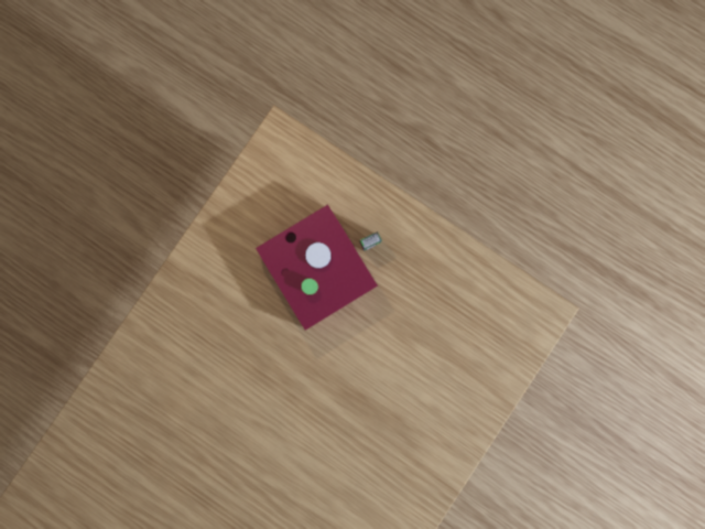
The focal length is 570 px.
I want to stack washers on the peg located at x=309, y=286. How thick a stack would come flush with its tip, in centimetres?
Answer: 1.8 cm
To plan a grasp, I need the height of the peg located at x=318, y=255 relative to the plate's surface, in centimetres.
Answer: 1.1 cm
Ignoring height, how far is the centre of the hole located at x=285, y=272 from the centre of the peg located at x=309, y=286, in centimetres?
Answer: 5.5 cm
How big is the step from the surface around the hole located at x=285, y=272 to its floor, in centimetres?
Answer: 0.5 cm
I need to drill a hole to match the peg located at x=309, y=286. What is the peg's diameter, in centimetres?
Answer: 2.9 cm
